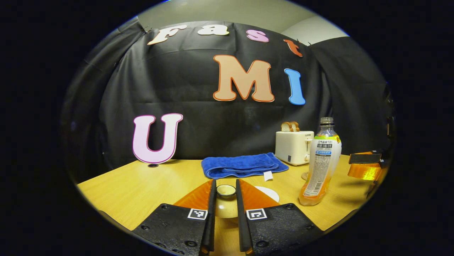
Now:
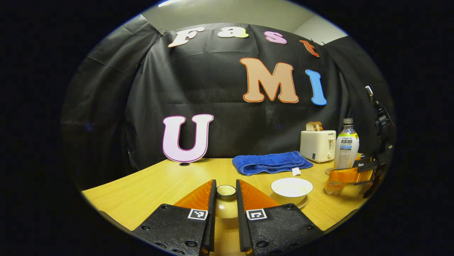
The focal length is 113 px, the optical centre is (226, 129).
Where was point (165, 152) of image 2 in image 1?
[135, 153]
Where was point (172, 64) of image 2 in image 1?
[148, 62]
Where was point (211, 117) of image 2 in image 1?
[180, 116]
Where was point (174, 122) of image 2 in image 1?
[144, 122]
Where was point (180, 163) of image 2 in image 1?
[149, 165]
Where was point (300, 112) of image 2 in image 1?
[276, 111]
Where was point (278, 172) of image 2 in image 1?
[247, 177]
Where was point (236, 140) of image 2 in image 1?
[205, 140]
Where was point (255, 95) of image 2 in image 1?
[226, 93]
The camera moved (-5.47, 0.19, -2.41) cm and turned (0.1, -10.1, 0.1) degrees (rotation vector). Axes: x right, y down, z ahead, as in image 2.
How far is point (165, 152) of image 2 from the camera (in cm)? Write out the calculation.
Match in image 1: (135, 153)
Lens distortion: too large to triangulate
Depth ≈ 49.1 cm
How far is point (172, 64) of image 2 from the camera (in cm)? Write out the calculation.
Match in image 1: (148, 62)
Lens distortion: too large to triangulate
Depth ≈ 55.8 cm
